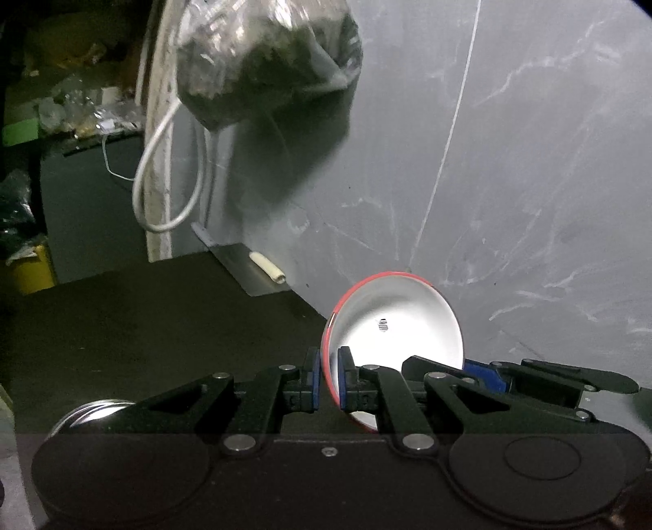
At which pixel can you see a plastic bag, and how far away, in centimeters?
[265, 61], 26.6 centimeters

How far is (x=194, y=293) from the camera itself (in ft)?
1.460

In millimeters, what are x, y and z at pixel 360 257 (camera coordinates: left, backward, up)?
(-38, -388, 30)

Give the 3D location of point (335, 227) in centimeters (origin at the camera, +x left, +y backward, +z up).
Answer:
(-0.7, -40.7, 7.1)

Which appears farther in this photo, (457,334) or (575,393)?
(457,334)

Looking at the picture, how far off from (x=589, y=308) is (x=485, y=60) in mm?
249

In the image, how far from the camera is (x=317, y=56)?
262mm

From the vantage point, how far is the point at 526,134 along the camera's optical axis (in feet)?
0.680

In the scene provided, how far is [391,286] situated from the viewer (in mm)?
172

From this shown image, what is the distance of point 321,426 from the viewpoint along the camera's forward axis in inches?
11.86

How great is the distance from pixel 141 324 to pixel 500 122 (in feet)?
1.595

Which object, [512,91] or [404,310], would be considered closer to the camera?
[404,310]

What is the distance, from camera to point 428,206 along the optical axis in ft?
0.991

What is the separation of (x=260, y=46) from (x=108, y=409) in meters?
0.399

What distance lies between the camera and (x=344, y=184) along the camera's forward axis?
0.378m

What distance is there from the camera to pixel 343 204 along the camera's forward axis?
1.272ft

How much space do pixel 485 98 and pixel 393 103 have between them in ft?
0.355

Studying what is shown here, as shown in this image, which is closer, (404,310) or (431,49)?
(404,310)

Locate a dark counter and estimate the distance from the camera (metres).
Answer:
(163,318), 0.381 metres
